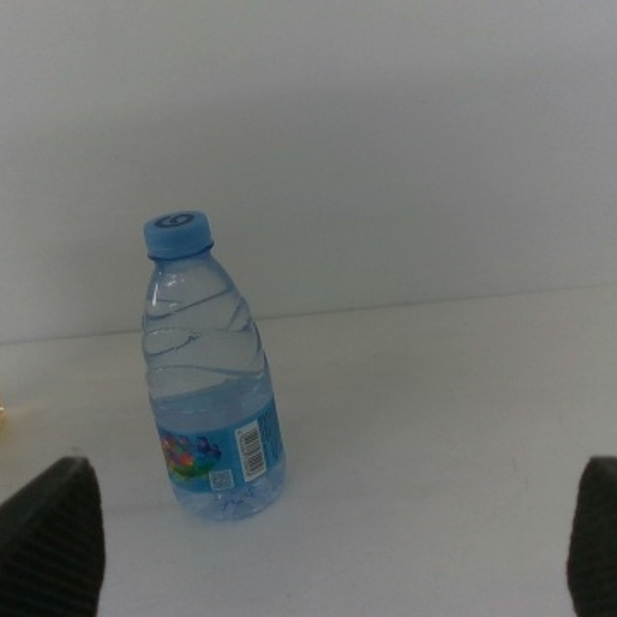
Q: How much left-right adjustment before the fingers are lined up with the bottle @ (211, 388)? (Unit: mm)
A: left by 50 millimeters
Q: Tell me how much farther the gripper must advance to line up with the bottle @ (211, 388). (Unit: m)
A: 0.247 meters
